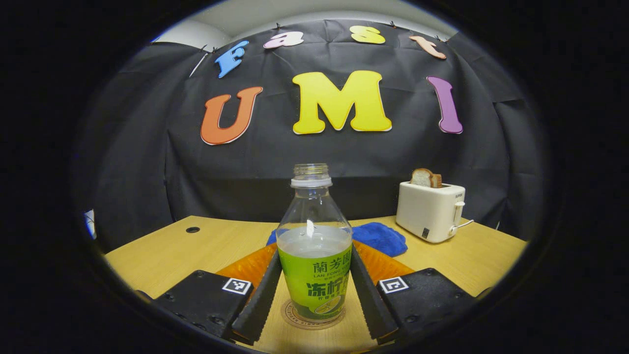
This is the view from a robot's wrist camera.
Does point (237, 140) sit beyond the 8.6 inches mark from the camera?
yes
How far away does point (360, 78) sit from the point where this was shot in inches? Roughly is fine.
roughly 16 inches
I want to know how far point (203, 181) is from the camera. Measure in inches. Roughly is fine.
roughly 20 inches
